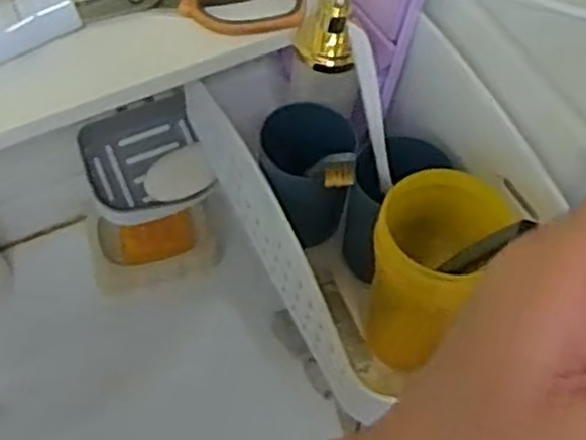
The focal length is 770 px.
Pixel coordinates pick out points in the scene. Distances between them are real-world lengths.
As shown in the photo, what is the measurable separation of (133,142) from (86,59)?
185 mm

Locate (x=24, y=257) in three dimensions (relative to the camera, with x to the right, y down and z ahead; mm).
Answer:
(-268, 38, 749)

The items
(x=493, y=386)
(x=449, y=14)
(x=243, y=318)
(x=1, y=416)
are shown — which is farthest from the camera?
(x=243, y=318)

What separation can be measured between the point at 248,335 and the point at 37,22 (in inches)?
18.53

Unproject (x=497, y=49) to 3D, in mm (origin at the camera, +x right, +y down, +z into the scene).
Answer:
(116, -97, 450)

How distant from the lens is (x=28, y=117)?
48.0 cm

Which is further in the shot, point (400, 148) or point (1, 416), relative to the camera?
point (1, 416)

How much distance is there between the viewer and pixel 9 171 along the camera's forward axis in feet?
2.370

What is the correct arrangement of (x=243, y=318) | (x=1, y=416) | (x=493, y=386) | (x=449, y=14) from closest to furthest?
1. (x=493, y=386)
2. (x=449, y=14)
3. (x=1, y=416)
4. (x=243, y=318)

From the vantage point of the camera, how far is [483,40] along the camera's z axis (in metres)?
0.456

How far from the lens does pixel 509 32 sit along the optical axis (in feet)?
1.448

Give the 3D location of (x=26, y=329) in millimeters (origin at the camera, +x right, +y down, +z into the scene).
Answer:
(-264, 109, 743)

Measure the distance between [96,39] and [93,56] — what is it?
11 mm

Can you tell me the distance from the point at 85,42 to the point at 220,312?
410mm

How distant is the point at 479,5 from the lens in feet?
1.486

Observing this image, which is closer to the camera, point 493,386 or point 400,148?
point 493,386

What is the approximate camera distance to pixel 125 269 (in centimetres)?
76.1

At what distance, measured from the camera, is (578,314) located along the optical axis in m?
0.188

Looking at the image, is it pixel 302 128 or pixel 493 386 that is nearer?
pixel 493 386

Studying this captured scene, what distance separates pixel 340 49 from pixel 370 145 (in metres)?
0.066

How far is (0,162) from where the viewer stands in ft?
2.337

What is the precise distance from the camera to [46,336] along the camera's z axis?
2.487 ft

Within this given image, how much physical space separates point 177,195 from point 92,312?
190 mm
